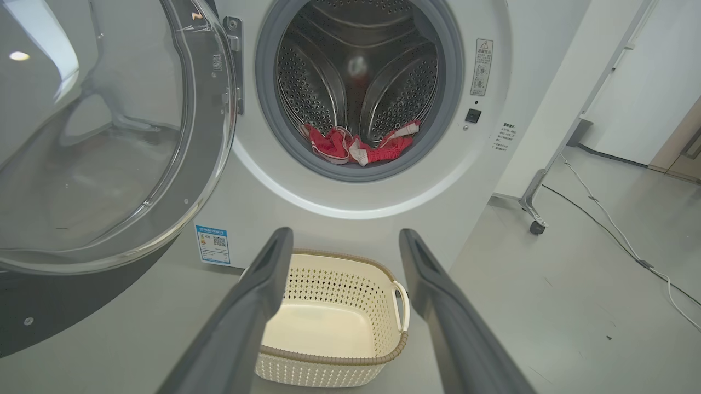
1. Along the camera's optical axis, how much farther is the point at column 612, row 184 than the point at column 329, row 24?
1108 mm.
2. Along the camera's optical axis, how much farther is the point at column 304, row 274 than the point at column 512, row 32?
178 mm.
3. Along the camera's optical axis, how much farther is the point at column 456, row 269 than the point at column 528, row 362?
193 mm.
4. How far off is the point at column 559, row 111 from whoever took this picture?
896 mm.
